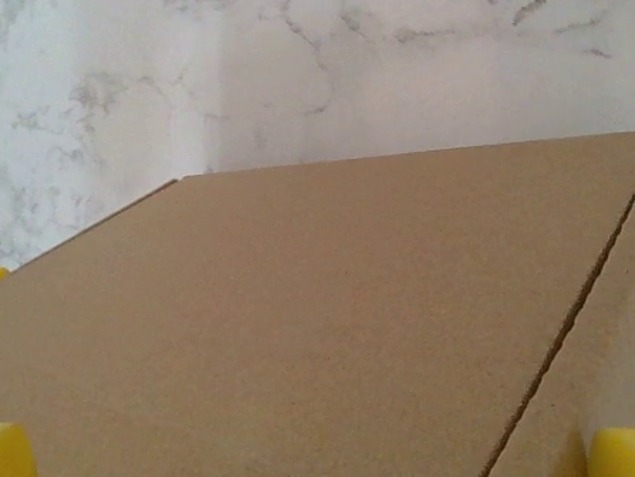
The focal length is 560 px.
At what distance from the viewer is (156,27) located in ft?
1.290

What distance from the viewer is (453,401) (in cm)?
10.4

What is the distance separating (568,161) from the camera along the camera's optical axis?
0.183 metres

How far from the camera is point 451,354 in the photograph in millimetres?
117

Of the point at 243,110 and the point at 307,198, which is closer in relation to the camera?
the point at 307,198

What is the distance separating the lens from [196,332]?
6.39 inches

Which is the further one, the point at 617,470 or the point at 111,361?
the point at 111,361

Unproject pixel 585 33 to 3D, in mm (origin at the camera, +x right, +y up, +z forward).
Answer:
(103, 79, 215)

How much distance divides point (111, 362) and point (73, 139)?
1.292 feet

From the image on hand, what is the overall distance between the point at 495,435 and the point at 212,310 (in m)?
0.100

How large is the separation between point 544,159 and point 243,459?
0.142 meters

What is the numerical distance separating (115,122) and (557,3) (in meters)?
0.343

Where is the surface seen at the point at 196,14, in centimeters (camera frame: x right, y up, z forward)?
(-7.9, 14.6, 36.3)

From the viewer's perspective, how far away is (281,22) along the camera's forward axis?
12.43 inches

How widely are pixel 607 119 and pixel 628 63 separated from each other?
21 mm

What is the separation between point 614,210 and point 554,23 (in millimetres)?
109

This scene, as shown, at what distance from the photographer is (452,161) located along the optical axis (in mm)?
220

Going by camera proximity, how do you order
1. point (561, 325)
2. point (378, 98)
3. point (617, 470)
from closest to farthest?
1. point (617, 470)
2. point (561, 325)
3. point (378, 98)

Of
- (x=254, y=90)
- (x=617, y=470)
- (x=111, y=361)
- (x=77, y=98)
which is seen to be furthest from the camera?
(x=77, y=98)

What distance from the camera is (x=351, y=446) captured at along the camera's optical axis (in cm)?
10.2

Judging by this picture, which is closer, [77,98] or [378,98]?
[378,98]

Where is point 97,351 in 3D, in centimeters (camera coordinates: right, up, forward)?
(-7.0, -3.6, 17.5)

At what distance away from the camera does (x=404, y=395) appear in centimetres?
11.0
